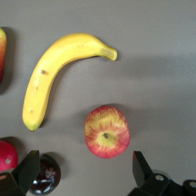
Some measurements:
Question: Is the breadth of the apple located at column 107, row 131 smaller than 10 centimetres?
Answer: yep

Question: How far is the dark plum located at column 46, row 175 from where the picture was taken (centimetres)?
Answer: 25.4 centimetres

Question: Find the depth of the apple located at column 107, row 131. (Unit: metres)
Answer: 0.218 metres

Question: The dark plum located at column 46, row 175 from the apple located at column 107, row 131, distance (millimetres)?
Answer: 129 millimetres

